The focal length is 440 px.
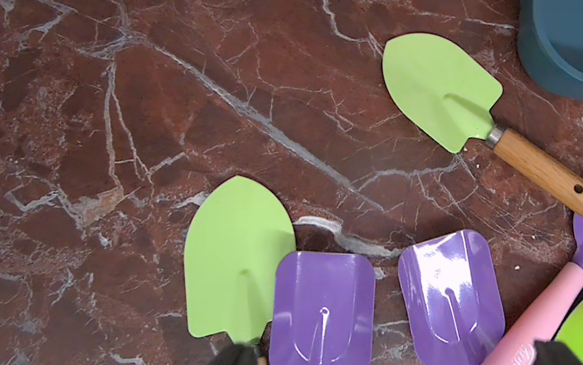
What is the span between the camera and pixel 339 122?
13.31 inches

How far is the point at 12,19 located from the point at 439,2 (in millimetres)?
328

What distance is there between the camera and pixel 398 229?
327mm

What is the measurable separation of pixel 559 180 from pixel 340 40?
0.645 ft

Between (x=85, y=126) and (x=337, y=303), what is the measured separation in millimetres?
217

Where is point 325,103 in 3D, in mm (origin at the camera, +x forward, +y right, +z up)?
(341, 28, 58)

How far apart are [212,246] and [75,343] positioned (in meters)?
0.101

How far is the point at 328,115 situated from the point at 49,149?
0.198 metres

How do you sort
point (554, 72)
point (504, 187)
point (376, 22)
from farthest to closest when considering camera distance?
point (376, 22), point (504, 187), point (554, 72)

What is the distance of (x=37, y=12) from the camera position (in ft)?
1.212

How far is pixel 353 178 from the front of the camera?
33.3 centimetres

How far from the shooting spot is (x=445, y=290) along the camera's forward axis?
0.301 metres

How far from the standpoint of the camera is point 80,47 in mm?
364

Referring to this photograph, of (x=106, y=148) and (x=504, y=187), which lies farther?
(x=106, y=148)

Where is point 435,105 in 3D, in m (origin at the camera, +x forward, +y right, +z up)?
(0.327, 0.114, 0.057)

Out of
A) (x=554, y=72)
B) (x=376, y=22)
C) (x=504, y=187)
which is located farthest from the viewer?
(x=376, y=22)

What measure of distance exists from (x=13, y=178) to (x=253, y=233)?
0.168m

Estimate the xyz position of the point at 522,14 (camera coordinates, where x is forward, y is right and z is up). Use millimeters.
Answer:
(302, 181, 123)

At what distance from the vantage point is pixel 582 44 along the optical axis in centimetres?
31.8

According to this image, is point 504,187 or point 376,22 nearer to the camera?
point 504,187

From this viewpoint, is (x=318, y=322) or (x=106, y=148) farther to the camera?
(x=106, y=148)

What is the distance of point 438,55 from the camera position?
330 mm

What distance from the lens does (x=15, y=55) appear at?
368 mm
